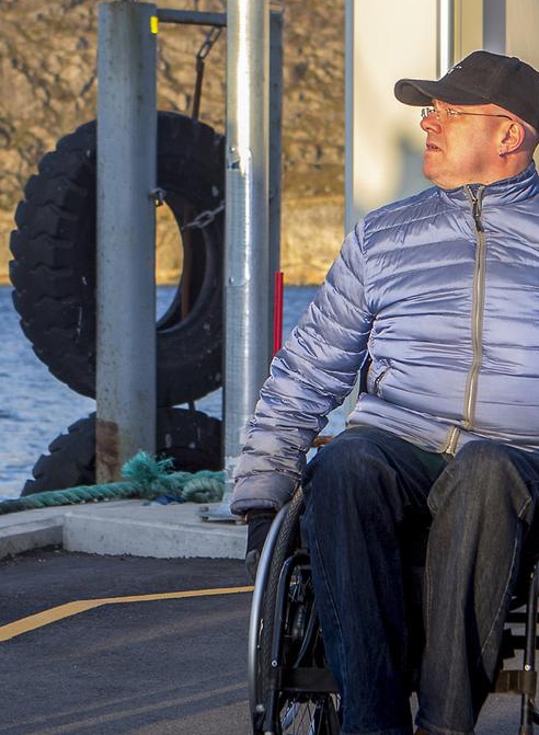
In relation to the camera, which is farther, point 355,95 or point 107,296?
point 107,296

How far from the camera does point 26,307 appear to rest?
1346 cm

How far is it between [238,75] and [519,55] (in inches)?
45.4

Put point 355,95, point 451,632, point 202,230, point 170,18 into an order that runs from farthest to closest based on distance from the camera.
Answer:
point 202,230
point 170,18
point 355,95
point 451,632

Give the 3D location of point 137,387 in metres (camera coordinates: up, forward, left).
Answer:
(-0.10, 12.40, 0.69)

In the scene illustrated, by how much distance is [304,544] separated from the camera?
4810 mm

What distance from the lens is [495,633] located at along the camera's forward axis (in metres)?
4.64

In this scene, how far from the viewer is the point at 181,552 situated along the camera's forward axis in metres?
9.08

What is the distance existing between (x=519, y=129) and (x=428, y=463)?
0.78m

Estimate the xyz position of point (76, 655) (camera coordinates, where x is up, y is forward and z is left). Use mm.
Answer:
(-842, 6920, 565)

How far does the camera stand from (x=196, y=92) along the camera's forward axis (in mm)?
14055

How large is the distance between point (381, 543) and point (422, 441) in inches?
14.6

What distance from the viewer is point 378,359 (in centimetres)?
514

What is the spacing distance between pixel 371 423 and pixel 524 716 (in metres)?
0.74

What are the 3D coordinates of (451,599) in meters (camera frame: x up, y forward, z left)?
(-0.45, 4.60, -0.35)

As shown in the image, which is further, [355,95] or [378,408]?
[355,95]

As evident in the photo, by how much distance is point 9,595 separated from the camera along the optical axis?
809 centimetres

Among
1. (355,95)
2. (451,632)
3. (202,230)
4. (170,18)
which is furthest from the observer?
(202,230)

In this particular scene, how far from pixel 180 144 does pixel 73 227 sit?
1.13 metres

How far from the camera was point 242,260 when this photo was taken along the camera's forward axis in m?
9.52

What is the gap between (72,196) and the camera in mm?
13228

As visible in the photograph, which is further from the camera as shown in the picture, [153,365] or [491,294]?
[153,365]

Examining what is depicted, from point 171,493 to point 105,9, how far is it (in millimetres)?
3236
